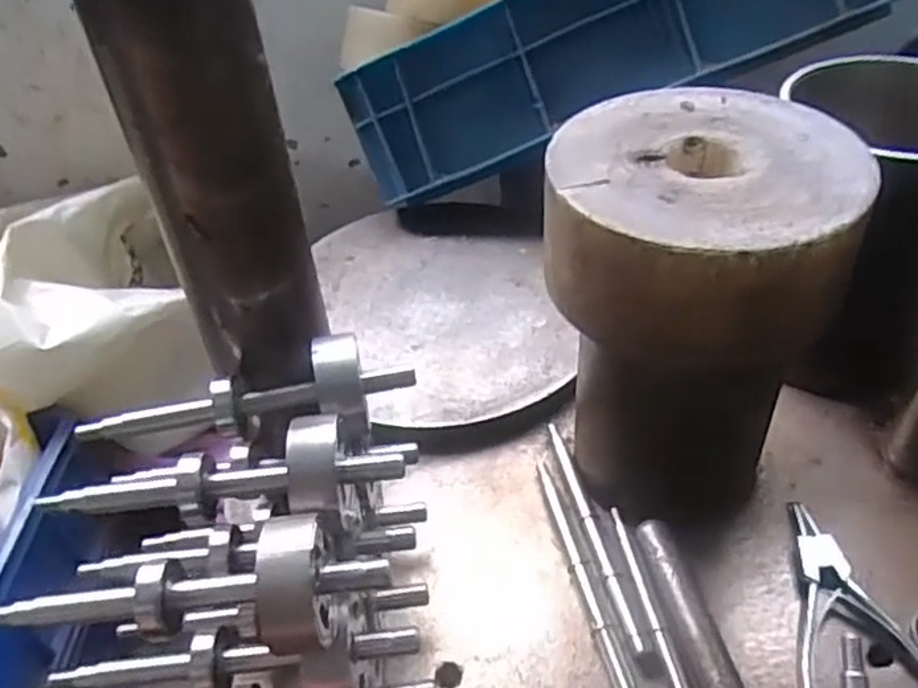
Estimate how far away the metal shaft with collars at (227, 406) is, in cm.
38.3
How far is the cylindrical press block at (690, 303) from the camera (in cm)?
43.4
